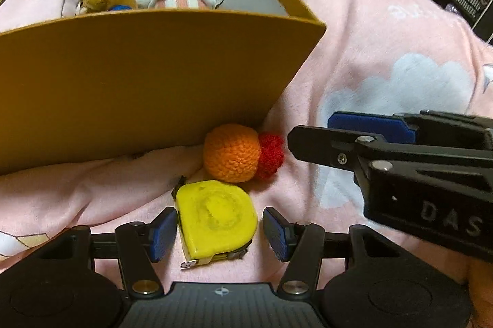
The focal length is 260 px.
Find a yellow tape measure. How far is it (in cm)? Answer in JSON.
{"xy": [217, 225], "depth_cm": 14.3}
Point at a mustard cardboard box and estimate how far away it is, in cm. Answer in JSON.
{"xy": [118, 88], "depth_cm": 11.3}
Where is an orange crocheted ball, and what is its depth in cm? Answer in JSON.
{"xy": [232, 153], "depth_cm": 16.0}
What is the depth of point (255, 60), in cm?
12.6
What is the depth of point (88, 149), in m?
0.151
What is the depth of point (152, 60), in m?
0.104
